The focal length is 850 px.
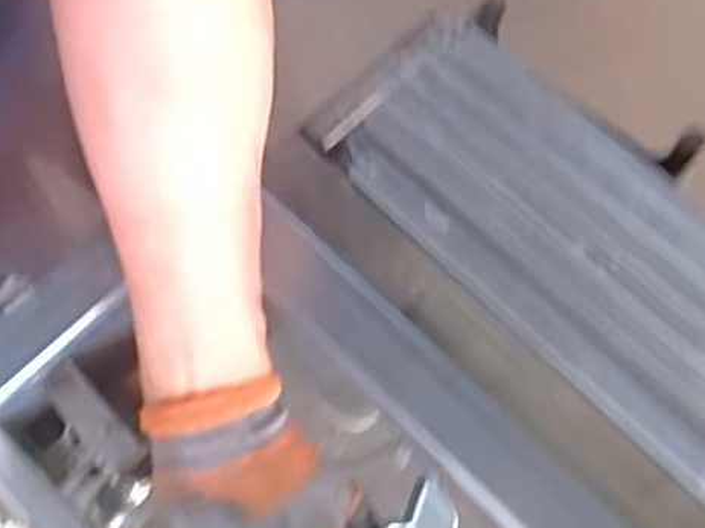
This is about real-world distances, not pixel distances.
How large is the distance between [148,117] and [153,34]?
0.036 metres

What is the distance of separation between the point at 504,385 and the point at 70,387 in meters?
0.229

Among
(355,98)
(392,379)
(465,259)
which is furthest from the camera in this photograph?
(355,98)

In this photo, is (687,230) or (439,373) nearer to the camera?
(439,373)

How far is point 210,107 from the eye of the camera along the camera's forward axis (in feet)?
1.231

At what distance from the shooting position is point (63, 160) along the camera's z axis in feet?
1.748

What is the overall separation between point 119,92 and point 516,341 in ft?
0.799

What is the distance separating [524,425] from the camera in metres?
0.437

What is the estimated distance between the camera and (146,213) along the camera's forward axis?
0.391 meters

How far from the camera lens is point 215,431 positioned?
400 mm

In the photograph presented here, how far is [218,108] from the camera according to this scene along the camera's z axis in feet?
1.240

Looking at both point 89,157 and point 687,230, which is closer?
point 89,157

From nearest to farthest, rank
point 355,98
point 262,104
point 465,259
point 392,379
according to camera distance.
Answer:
1. point 262,104
2. point 392,379
3. point 465,259
4. point 355,98

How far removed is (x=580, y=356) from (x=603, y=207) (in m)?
0.104

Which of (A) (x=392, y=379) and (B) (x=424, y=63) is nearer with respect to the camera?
(A) (x=392, y=379)

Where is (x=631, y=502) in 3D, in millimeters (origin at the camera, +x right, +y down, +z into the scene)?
(140, 120, 420)

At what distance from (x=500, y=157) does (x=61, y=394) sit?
288 mm

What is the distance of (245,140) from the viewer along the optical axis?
0.393 m

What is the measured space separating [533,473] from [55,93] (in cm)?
35.3

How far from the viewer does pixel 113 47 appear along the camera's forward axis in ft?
1.223

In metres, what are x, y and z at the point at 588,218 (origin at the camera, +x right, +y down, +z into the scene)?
(0.146, -0.028, 0.512)

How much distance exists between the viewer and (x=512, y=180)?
52.2 centimetres

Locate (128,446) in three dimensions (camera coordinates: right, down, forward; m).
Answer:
(-0.116, 0.095, 0.458)
